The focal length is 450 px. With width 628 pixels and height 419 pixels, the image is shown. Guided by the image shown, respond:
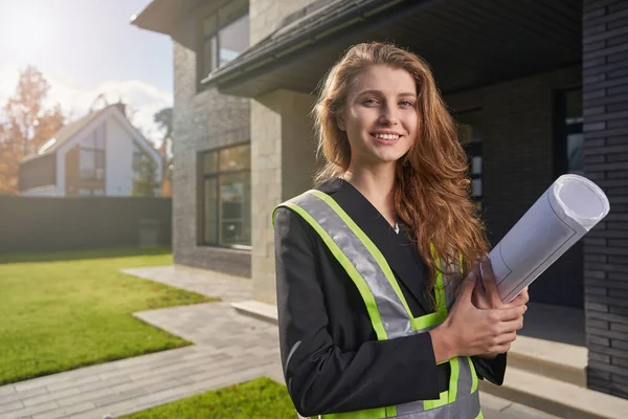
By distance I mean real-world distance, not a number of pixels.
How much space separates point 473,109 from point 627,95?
161 inches

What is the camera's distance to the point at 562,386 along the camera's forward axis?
384 centimetres

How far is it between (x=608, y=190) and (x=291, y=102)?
4625 millimetres

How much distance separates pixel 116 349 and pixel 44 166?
103 ft

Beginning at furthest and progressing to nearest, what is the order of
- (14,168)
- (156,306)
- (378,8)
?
1. (14,168)
2. (156,306)
3. (378,8)

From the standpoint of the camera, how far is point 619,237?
11.6 ft

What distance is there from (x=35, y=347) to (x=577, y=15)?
7156 mm

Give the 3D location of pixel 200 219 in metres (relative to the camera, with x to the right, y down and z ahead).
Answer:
(-3.17, 0.28, 12.53)

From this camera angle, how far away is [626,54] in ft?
11.5

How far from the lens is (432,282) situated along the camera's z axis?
1163 mm

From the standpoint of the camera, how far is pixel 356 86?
1249mm

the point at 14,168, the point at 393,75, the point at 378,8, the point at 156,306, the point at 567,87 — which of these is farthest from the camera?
the point at 14,168

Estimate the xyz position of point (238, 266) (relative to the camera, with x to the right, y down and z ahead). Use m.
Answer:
(-1.83, 1.37, 10.83)

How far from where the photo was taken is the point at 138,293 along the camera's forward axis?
9336 mm

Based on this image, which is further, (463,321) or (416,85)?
(416,85)

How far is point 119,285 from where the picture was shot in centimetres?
1038

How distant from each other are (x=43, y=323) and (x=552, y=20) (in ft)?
25.8

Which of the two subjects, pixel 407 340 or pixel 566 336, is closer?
pixel 407 340

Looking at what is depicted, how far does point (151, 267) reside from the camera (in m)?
13.5

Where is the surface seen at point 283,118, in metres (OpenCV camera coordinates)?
(-0.48, -1.40, 6.96)

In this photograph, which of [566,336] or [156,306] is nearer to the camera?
[566,336]

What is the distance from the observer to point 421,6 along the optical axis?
416cm

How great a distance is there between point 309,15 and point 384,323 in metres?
5.58
